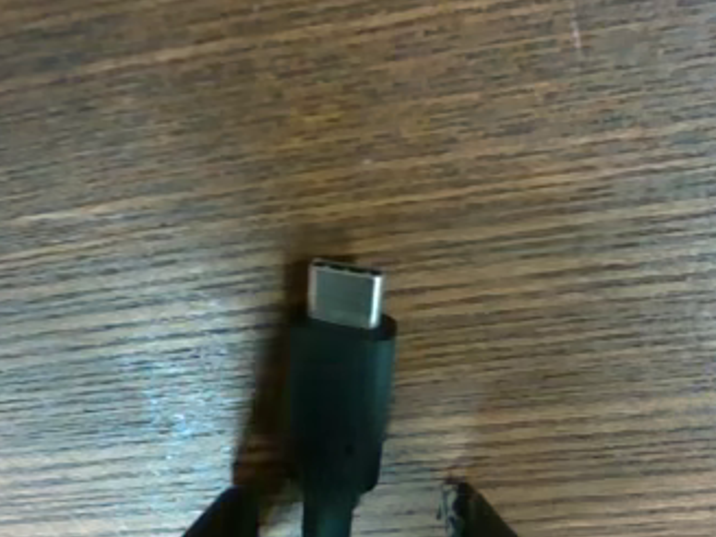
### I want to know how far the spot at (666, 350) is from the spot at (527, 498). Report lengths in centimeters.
approximately 2.7 cm

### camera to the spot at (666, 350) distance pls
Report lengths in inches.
approximately 3.2 in

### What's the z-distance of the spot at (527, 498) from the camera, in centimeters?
approximately 9.3 cm

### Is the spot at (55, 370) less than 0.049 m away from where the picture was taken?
no

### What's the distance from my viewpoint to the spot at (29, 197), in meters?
approximately 0.078 m

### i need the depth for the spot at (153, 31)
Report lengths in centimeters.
approximately 6.9 cm

